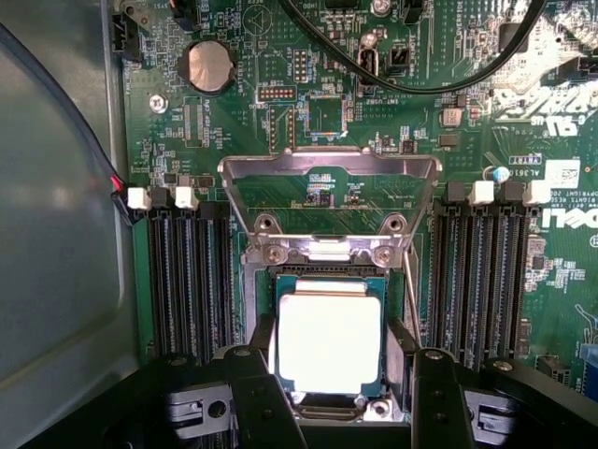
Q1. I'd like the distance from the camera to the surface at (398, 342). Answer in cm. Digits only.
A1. 13

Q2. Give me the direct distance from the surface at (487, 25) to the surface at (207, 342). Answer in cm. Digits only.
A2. 18

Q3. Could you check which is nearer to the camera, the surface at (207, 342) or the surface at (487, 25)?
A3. surface at (487, 25)

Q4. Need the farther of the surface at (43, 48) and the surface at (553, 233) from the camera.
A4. surface at (553, 233)

